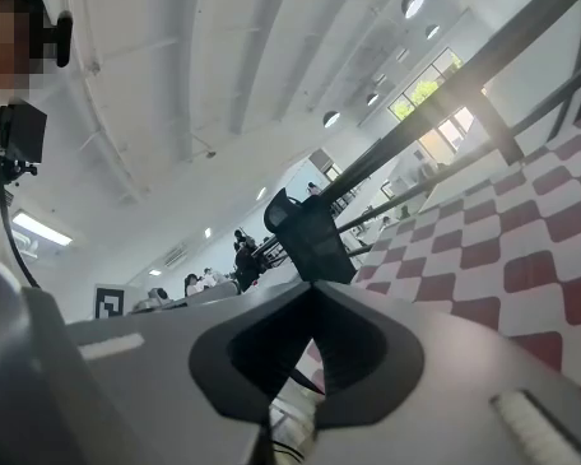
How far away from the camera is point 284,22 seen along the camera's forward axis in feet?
7.270

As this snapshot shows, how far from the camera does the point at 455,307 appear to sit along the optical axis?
27.0 centimetres

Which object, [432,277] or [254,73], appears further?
[254,73]

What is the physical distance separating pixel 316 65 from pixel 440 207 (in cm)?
511.6

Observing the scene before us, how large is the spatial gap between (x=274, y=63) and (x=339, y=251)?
422.7cm

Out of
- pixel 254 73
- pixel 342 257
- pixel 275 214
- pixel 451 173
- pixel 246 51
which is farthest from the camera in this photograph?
pixel 254 73

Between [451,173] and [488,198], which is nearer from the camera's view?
[488,198]

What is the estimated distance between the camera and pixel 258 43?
8.087ft

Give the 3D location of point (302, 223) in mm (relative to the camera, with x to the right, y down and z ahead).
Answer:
(65, -47, 1048)

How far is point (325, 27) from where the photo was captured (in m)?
2.605

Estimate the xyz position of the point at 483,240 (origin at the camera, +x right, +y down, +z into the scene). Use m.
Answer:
(0.400, 0.037, 0.296)

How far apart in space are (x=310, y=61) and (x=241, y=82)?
175.3cm

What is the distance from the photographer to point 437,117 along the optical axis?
42.1cm

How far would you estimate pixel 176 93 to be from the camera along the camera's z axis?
8.320 feet

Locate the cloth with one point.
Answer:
(544, 251)

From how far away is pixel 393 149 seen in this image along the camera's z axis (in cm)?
60.0

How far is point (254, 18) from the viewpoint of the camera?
6.363 ft

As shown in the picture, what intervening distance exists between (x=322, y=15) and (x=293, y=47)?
37.67 inches
